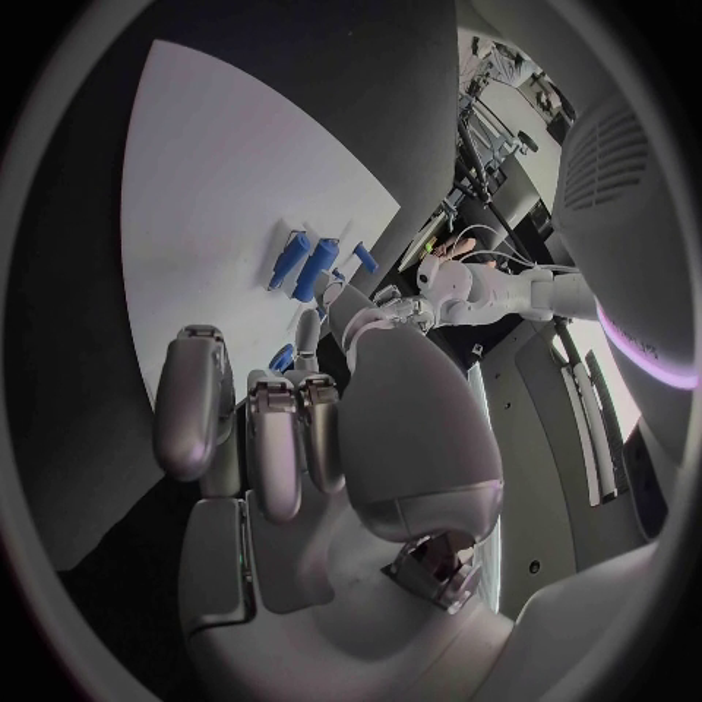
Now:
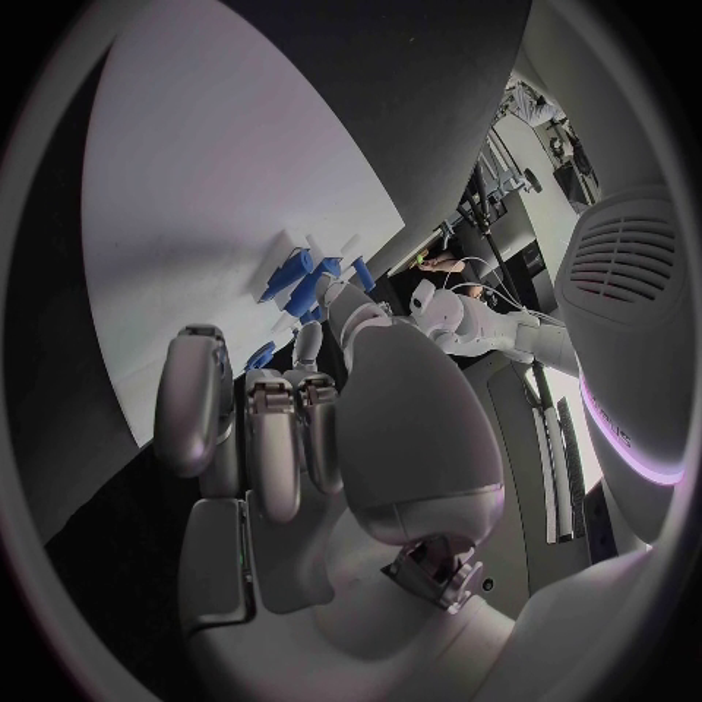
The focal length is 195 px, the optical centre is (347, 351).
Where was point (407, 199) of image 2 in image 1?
[394, 179]
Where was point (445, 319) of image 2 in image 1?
[454, 288]
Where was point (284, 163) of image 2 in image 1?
[271, 159]
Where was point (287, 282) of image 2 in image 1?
[290, 267]
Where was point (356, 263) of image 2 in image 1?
[357, 250]
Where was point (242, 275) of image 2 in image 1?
[250, 264]
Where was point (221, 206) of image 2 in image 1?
[227, 201]
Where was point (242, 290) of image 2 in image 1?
[253, 279]
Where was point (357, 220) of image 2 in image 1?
[348, 204]
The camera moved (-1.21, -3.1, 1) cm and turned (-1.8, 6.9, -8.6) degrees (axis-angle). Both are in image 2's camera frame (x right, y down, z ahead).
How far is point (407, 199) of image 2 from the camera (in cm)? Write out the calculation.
Same point in image 1: (394, 179)
Lens distortion: too large to triangulate
Depth ≈ 22.9 cm
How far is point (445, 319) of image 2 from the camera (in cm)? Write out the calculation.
Same point in image 1: (454, 288)
Lens distortion: too large to triangulate
Depth ≈ 37.3 cm
